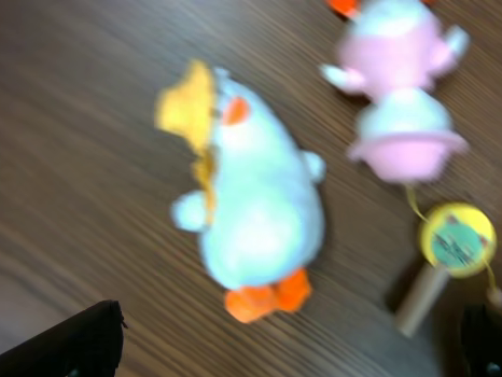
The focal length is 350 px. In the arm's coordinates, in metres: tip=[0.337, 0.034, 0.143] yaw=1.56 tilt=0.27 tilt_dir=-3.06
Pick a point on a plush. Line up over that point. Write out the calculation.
Plush: at (252, 213)
Spot straight below the gripper: (296, 225)
Gap right in the picture ≈ -0.023 m
Gap up in the picture ≈ 0.007 m
Picture right, in the arm's axes = (cos(yaw), sin(yaw)) = (cos(1.56), sin(1.56)) = (0.011, 1.000)
Picture up, in the arm's axes = (-sin(yaw), cos(yaw)) = (-1.000, 0.011)
Move = gap right * picture right + gap up * picture up = -0.023 * (0.011, 1.000) + 0.007 * (-1.000, 0.011) = (-0.007, -0.023) m
Goal = tip + move = (0.337, 0.034) + (-0.007, -0.023) = (0.330, 0.011) m
Length of the move = sqrt((-0.007)^2 + (-0.023)^2) = 0.024 m
Lined up to begin with (within 0.02 m)? 0.024 >= 0.02, so no
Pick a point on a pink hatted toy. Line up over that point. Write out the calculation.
Pink hatted toy: at (398, 54)
Spot straight below the gripper: (296, 225)
Gap right in the picture ≈ 0.053 m
Gap up in the picture ≈ 0.091 m
Picture right, in the arm's axes = (cos(yaw), sin(yaw)) = (cos(1.56), sin(1.56)) = (0.011, 1.000)
Picture up, in the arm's axes = (-sin(yaw), cos(yaw)) = (-1.000, 0.011)
Move = gap right * picture right + gap up * picture up = 0.053 * (0.011, 1.000) + 0.091 * (-1.000, 0.011) = (-0.090, 0.054) m
Goal = tip + move = (0.337, 0.034) + (-0.090, 0.054) = (0.247, 0.088) m
Length of the move = sqrt((-0.090)^2 + 0.054^2) = 0.105 m
Lined up to begin with (within 0.02 m)? 0.105 >= 0.02, so no
